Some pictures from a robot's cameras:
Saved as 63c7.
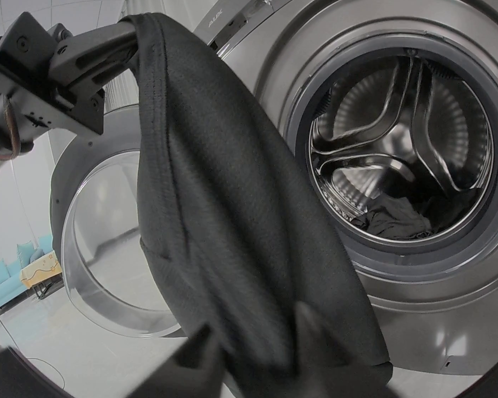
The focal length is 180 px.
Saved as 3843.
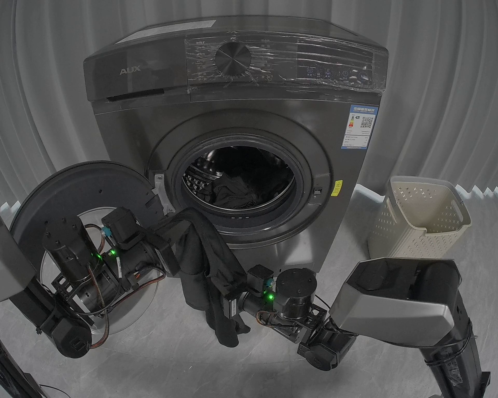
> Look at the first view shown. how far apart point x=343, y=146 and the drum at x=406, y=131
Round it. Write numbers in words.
eighteen centimetres
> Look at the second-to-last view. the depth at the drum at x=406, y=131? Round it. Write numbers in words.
thirty-four centimetres
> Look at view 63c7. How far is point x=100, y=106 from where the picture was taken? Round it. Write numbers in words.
thirteen centimetres
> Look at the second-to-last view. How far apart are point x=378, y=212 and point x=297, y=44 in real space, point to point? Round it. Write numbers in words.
thirty-six centimetres
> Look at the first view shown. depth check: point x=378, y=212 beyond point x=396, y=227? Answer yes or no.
yes
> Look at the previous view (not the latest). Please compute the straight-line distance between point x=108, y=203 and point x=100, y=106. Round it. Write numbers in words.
eighteen centimetres
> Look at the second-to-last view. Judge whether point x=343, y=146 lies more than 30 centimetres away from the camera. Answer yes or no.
yes
